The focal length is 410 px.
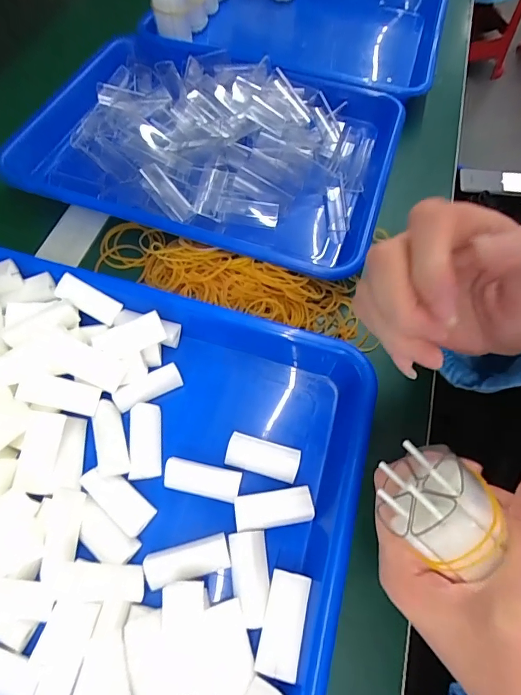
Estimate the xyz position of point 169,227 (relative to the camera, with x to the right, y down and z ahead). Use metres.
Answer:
(-0.073, -0.096, 0.322)

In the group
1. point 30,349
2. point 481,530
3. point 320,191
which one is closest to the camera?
point 481,530

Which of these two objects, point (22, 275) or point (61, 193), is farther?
point (61, 193)

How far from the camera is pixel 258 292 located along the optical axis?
30.6cm

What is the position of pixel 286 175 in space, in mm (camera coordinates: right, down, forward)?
(23, -157, 365)

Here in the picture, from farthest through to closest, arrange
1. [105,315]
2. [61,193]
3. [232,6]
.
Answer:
[232,6]
[61,193]
[105,315]

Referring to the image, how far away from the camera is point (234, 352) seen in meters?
0.30

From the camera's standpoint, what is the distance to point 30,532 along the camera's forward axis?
0.737 ft

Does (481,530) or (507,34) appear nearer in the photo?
(481,530)

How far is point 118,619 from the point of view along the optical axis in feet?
0.69

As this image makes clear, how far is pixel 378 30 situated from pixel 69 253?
53.0 cm

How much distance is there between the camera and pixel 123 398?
0.887 feet

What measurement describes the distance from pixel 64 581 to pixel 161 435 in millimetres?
90

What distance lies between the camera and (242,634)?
21.5cm

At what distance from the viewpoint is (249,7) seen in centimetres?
52.2

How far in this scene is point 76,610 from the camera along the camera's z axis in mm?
211

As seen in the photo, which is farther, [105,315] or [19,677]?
[105,315]

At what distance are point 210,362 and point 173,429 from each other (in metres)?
0.05

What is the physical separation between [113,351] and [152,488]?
9.0cm

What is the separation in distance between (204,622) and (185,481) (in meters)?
0.07

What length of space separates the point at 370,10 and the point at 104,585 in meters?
0.69

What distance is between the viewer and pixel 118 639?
0.20 metres

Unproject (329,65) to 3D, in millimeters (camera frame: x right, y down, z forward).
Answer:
(101, -413, 583)
